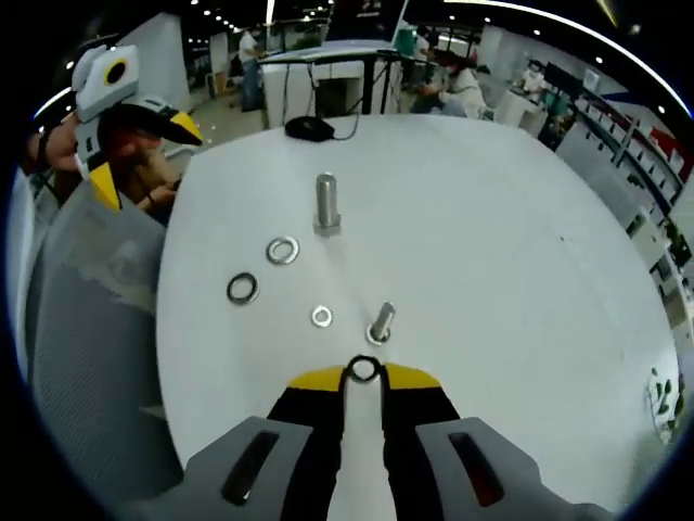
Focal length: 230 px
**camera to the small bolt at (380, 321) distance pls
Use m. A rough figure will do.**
0.16 metres, roughly.

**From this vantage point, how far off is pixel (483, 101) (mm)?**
Its depth is about 1458 millimetres.

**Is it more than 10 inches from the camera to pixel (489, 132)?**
Yes.

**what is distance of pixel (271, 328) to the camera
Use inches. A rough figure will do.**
About 7 inches from the camera.

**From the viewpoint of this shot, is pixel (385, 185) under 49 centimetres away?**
Yes.

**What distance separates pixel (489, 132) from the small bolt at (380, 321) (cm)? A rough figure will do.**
Looks like 70 centimetres.

